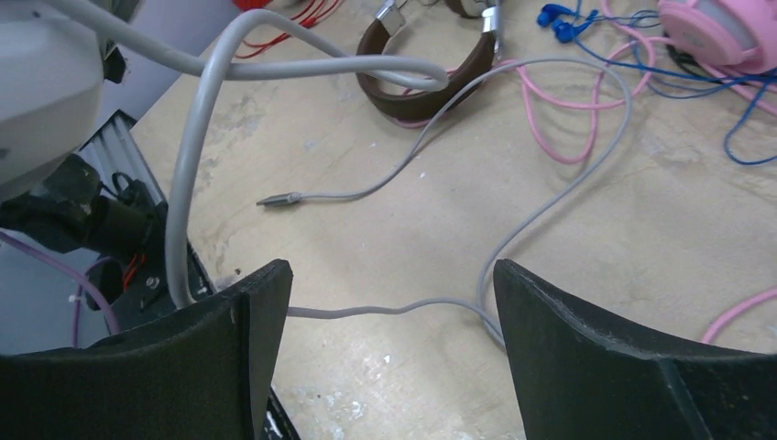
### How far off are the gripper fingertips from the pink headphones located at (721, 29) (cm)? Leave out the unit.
25.9

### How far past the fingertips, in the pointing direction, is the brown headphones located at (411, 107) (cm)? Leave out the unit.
23.9

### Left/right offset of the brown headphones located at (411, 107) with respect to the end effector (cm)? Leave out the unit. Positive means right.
1.7

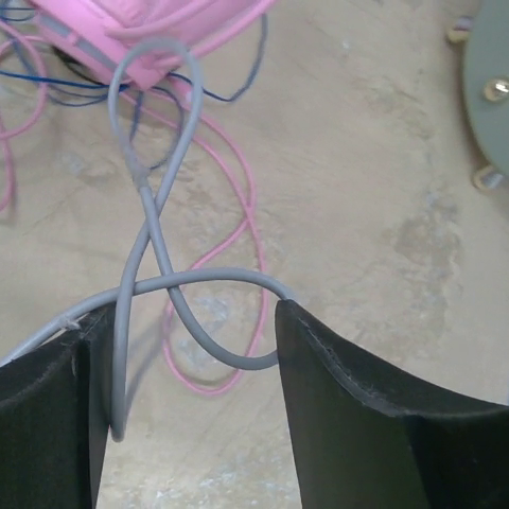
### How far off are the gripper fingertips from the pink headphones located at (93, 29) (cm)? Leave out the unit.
19.4

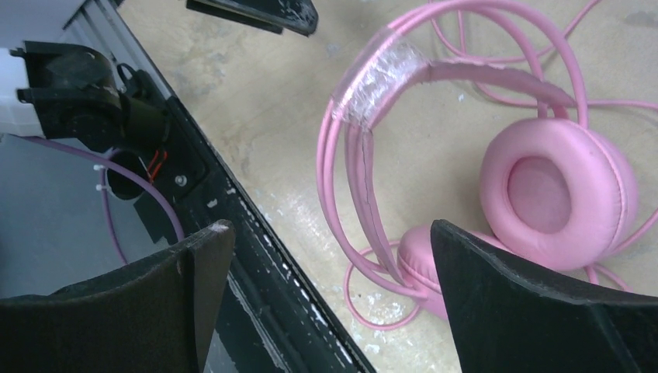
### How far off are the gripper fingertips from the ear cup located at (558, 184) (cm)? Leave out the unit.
15.1

